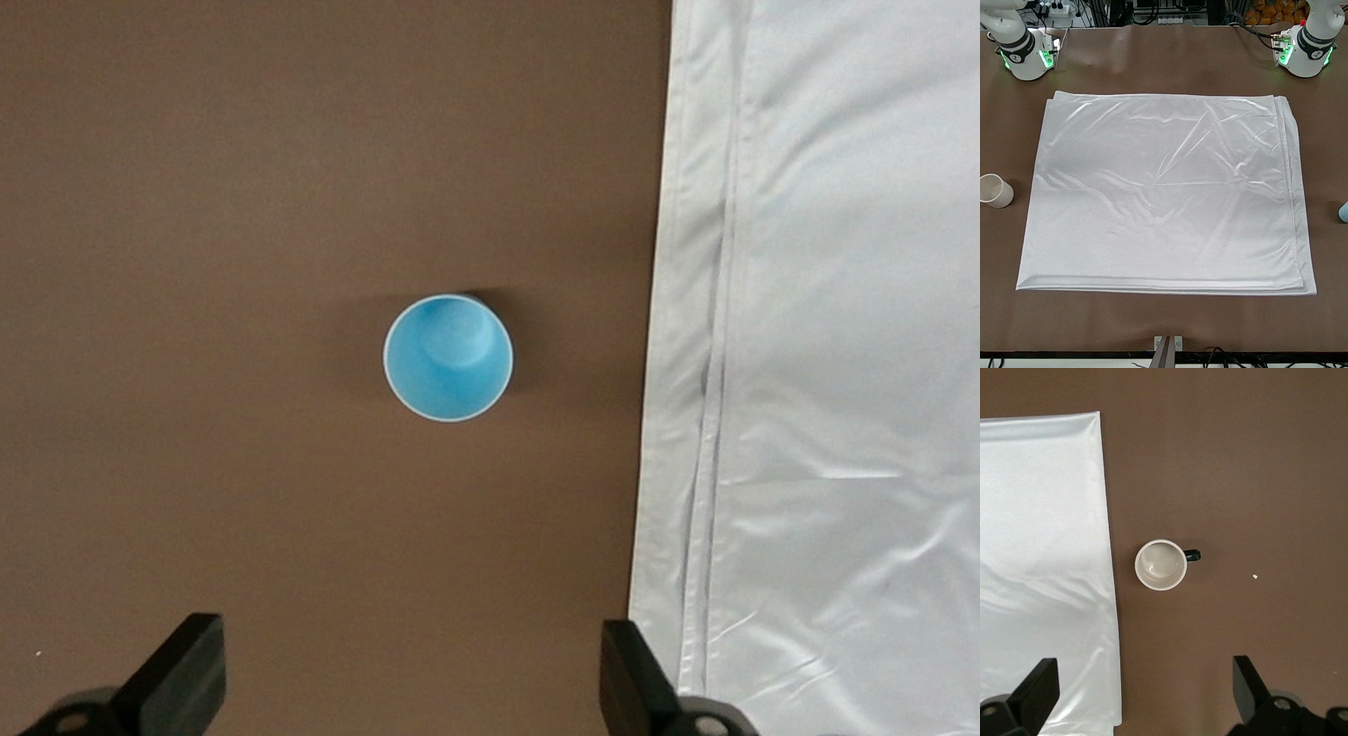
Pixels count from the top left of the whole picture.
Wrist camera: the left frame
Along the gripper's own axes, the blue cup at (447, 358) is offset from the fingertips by 0.004 m right, 0.070 m up and 0.306 m forward.
